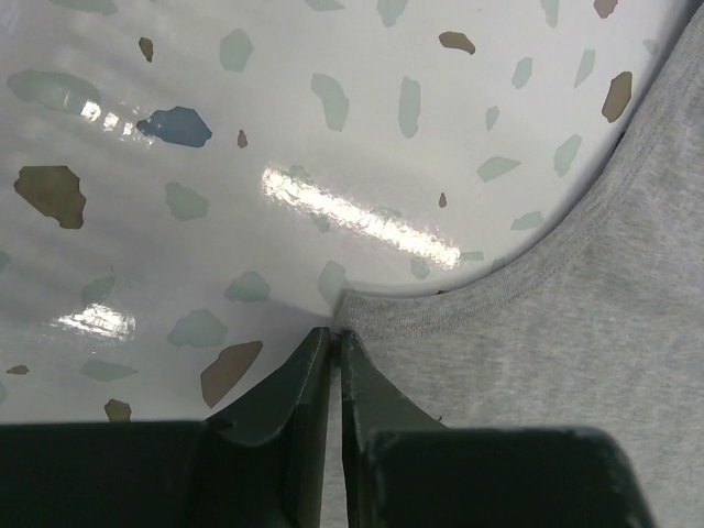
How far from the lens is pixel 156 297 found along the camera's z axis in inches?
5.22

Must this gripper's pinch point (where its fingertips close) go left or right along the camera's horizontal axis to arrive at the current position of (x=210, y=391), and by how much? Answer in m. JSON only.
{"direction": "left", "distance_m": 0.042}

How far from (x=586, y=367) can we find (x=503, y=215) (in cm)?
8.6

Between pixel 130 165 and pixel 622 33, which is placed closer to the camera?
pixel 130 165

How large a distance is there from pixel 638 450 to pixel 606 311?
3.26 inches

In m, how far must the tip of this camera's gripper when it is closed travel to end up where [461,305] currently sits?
0.052

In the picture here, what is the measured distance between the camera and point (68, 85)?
0.115 m

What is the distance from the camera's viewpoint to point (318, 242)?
0.145 m

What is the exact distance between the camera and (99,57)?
0.116m

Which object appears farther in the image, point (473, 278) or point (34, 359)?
point (473, 278)

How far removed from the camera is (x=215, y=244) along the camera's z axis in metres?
0.135

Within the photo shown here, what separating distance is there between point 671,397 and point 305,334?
0.631 ft

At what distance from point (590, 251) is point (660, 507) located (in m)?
0.158

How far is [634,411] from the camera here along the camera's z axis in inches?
8.17

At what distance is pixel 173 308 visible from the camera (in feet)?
0.442

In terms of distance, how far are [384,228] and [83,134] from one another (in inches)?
3.73

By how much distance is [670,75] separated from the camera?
17.5 centimetres

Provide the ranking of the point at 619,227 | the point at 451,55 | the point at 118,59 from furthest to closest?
the point at 619,227 > the point at 451,55 > the point at 118,59

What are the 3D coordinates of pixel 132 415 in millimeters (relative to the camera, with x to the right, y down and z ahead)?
(-73, 48, 137)

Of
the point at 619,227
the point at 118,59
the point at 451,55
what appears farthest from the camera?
the point at 619,227

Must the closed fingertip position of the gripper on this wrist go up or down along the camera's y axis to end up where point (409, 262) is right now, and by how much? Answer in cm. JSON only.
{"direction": "up", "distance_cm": 2.6}

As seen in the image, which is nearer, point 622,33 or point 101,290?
point 101,290

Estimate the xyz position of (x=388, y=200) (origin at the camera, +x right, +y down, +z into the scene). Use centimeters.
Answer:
(1.0, -2.3, 14.9)

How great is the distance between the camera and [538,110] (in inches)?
6.31

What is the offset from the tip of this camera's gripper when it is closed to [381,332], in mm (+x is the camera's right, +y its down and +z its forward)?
(16, -1, 9)

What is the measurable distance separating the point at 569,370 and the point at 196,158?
0.173m

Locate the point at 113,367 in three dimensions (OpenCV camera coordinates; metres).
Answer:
(-0.077, 0.031, 0.133)
